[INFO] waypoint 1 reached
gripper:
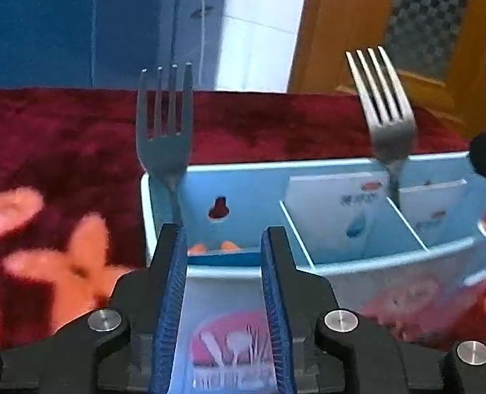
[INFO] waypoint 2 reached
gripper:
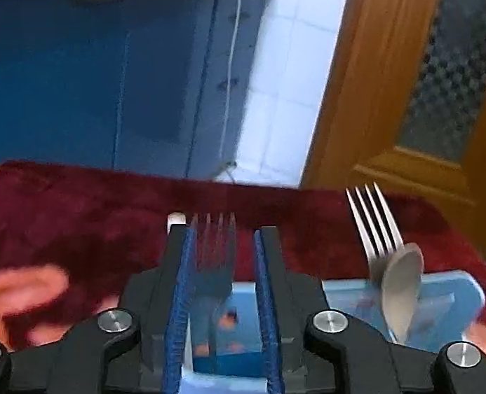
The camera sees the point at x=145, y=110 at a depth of 40.9 inches.
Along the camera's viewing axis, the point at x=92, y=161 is 36.4 inches out.
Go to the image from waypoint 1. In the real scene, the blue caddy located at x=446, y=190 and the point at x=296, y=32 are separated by 53.5 inches, point to point.
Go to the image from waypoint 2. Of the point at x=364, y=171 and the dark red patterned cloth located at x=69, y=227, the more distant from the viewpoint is the point at x=364, y=171.
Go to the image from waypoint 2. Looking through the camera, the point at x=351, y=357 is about 2.8 inches away.
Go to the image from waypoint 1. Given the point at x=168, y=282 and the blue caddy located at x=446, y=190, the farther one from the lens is the blue caddy located at x=446, y=190.
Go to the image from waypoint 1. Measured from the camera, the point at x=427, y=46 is 50.8 inches away.
